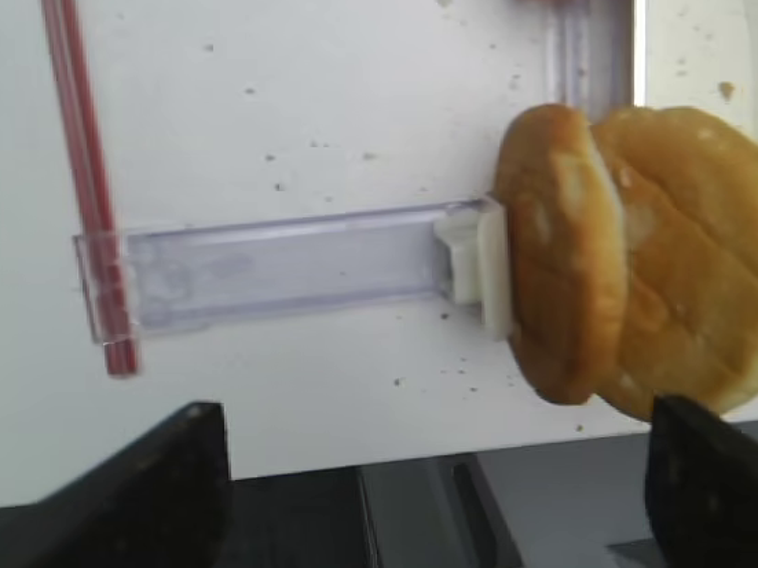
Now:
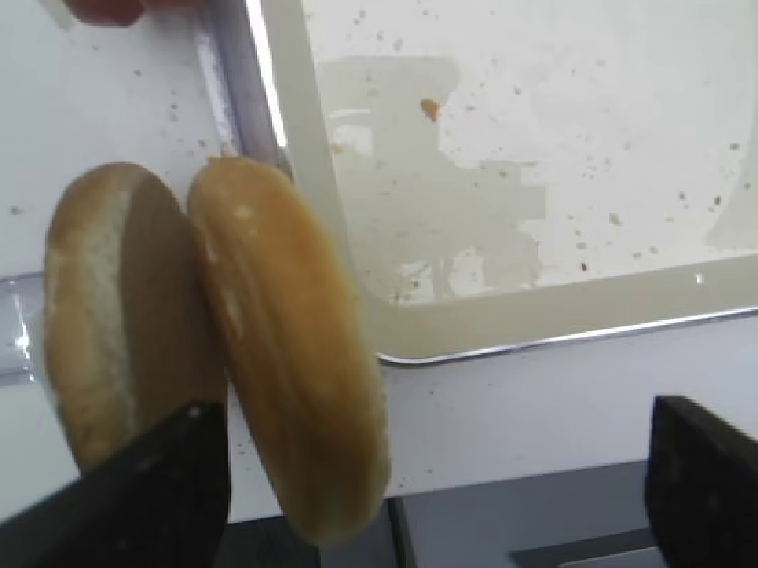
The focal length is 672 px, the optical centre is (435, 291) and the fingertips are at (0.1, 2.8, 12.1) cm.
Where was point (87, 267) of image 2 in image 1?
[596, 168]
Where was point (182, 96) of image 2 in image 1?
[525, 69]
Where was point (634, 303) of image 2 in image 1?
out of view
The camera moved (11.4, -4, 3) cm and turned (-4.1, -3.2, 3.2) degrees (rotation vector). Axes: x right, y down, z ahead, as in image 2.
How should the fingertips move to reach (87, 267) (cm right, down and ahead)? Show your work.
In image 1: (596, 168)
Lens distortion: small
Without the rotation = (596, 168) rotated by (4.1, 3.2, -3.2) degrees = (631, 105)
Shift in x = 631 − 87 = 544 px
Pixels from centre = 631 − 435 = 196 px
Depth = (focal length × move right − pixels from centre × move ahead) / shift = (672 × 11.4 − 196 × 3) / 544 = (7660.8 − 588) / 544 = 7072.8 / 544 = 13.0 cm
Right of the camera = (x − centre x) × depth / focal length = (87 − 435) × 13.0 / 672 = -6.7 cm
Down from the camera = (y − centre y) × depth / focal length = (267 − 291) × 13.0 / 672 = -0.5 cm
From the fingertips = (right, down, depth) − fingertips = (-6.7, -0.5, 13.0) − (0.1, 2.8, 12.1) = (-6.8, -3.3, 0.9) cm
Between the fingers? no
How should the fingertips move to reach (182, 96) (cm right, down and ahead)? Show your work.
In image 1: (525, 69)
Lens distortion: small
Without the rotation = (525, 69) rotated by (4.1, 3.2, -3.2) degrees = (552, 6)
Shift in x = 552 − 182 = 370 px
Pixels from centre = 552 − 435 = 117 px
Depth = (focal length × move right − pixels from centre × move ahead) / shift = (672 × 11.4 − 117 × 3) / 370 = (7660.8 − 351) / 370 = 7309.8 / 370 = 19.8 cm
Right of the camera = (x − centre x) × depth / focal length = (182 − 435) × 19.8 / 672 = -7.5 cm
Down from the camera = (y − centre y) × depth / focal length = (96 − 291) × 19.8 / 672 = -5.7 cm
From the fingertips = (right, down, depth) − fingertips = (-7.5, -5.7, 19.8) − (0.1, 2.8, 12.1) = (-7.6, -8.5, 7.7) cm
Between the fingers? no
